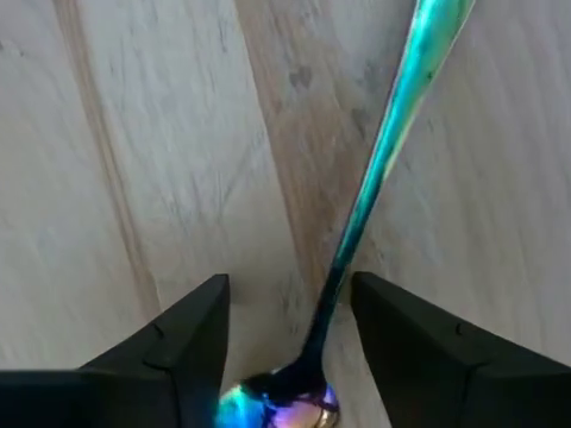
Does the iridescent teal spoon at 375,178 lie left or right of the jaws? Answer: right
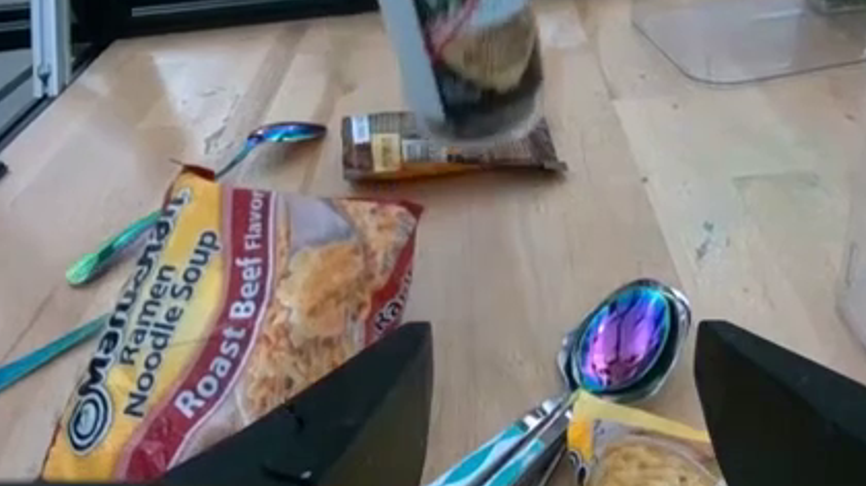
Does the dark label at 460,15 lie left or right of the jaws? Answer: left
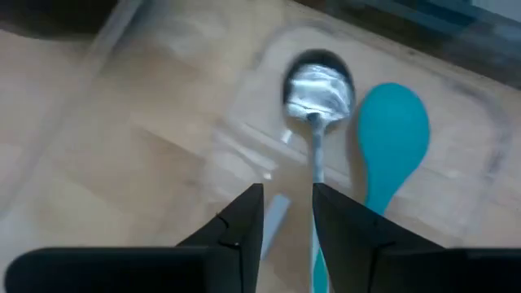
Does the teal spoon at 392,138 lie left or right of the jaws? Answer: right
